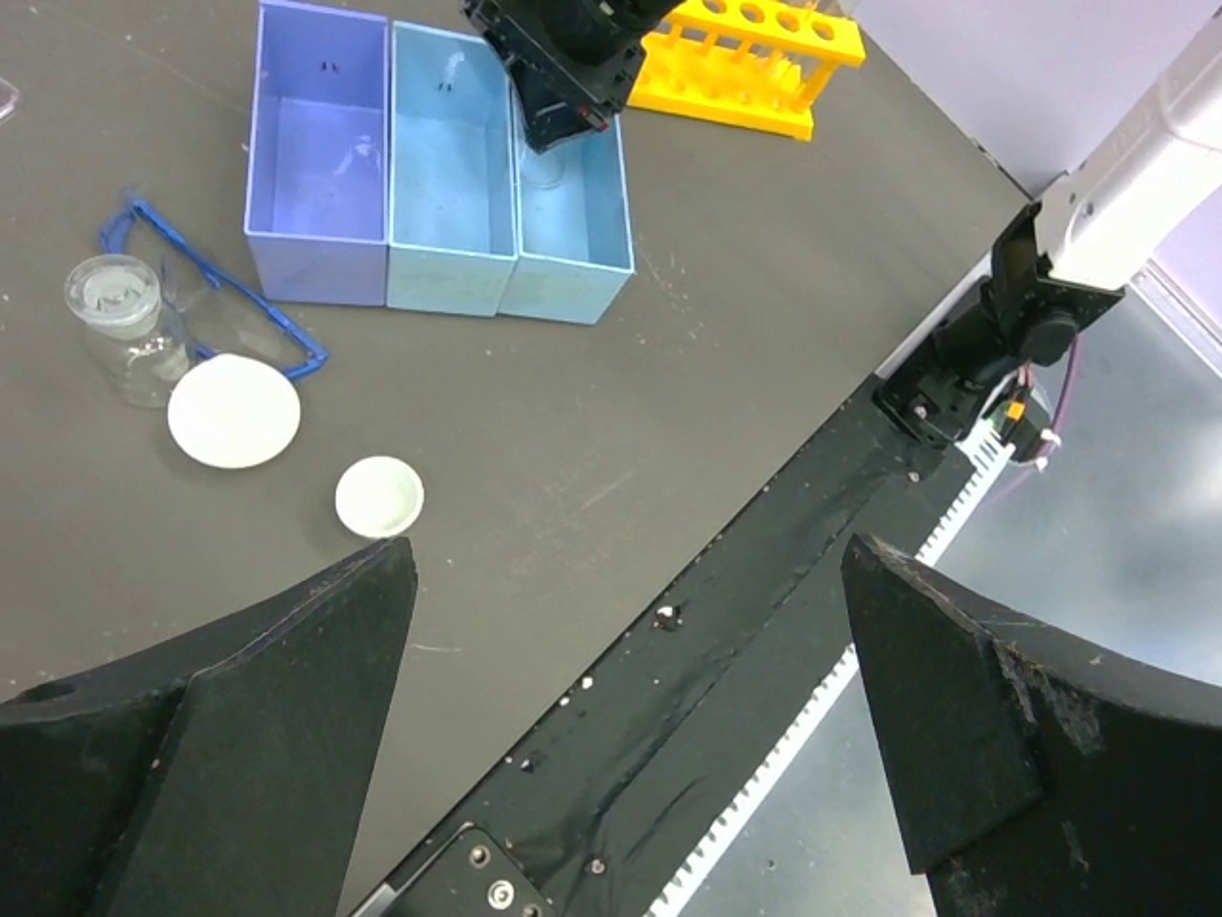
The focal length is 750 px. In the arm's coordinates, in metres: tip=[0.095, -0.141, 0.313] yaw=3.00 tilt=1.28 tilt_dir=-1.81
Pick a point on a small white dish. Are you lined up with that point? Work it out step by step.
Small white dish: pixel (235, 409)
Where the gripper would land if lowered vertically: (462, 694)
Offset right in the picture ≈ -0.140 m
Offset up in the picture ≈ 0.148 m
Picture right, in the arm's axes = (cos(yaw), sin(yaw)) = (cos(3.00), sin(3.00)) = (-0.990, 0.141)
Picture up, in the arm's axes = (-sin(yaw), cos(yaw)) = (-0.141, -0.990)
Move = offset right × picture right + offset up × picture up = -0.140 × (-0.990, 0.141) + 0.148 × (-0.141, -0.990) = (0.118, -0.166) m
Target = tip + move = (0.095, -0.141) + (0.118, -0.166) = (0.213, -0.307) m
Length of the move = √(0.118² + (-0.166)²) = 0.204 m
Lined up (within 0.02 m)? 0.204 ≥ 0.02, so no
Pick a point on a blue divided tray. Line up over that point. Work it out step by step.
Blue divided tray: pixel (316, 186)
Where the gripper would land if lowered vertically: (462, 694)
Offset right in the picture ≈ -0.124 m
Offset up in the picture ≈ 0.319 m
Picture right, in the arm's axes = (cos(yaw), sin(yaw)) = (cos(3.00), sin(3.00)) = (-0.990, 0.141)
Picture up, in the arm's axes = (-sin(yaw), cos(yaw)) = (-0.141, -0.990)
Move = offset right × picture right + offset up × picture up = -0.124 × (-0.990, 0.141) + 0.319 × (-0.141, -0.990) = (0.078, -0.333) m
Target = tip + move = (0.095, -0.141) + (0.078, -0.333) = (0.173, -0.474) m
Length of the move = √(0.078² + (-0.333)²) = 0.342 m
Lined up to begin with (within 0.02 m)? 0.342 ≥ 0.02, so no
